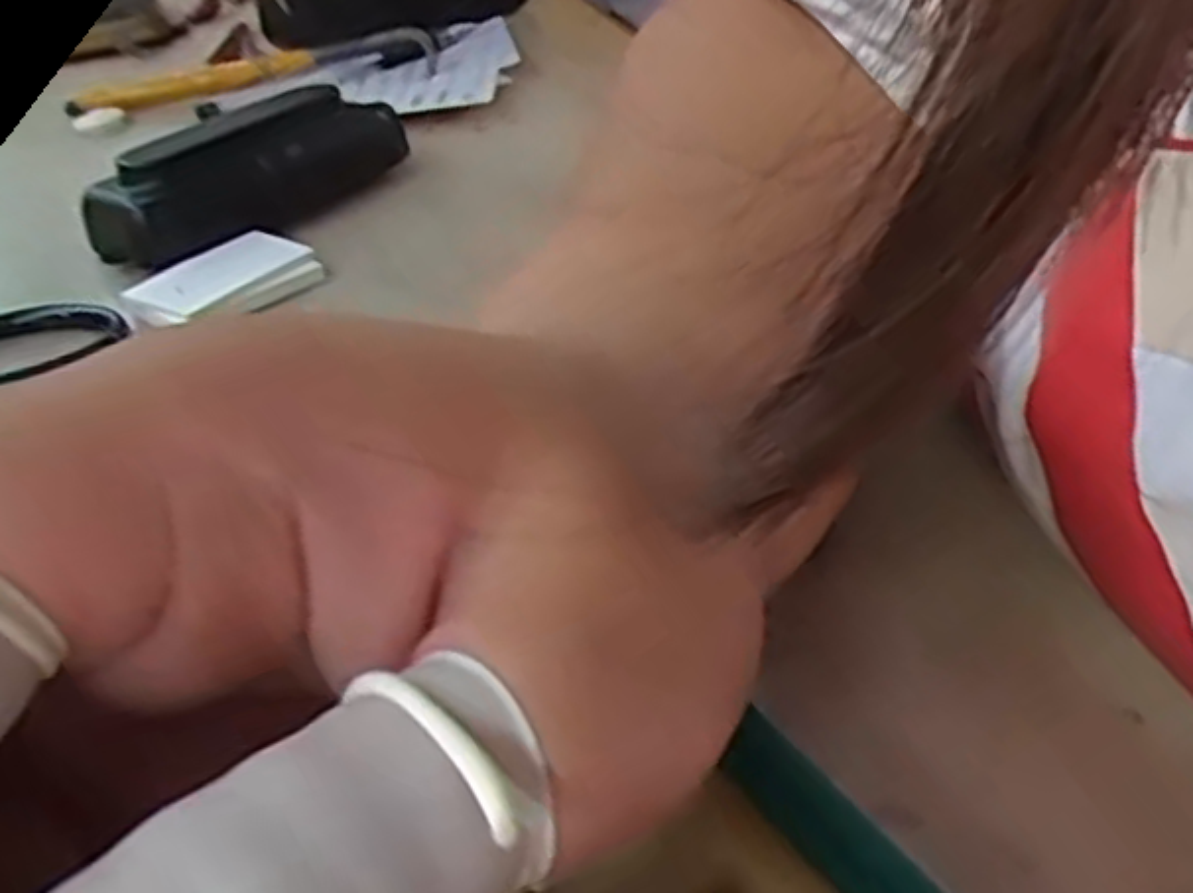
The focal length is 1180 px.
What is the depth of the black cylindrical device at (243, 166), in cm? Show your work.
Endpoints: (84, 225), (401, 123)
Actual size ≈ 10.9 cm
Size in the image = √((401 - 84)² + (225 - 123)²) = 333 px
Distance from the camera = focal length × actual size / size in the image = 1180 × 10.9 / 333 = 38.6 cm
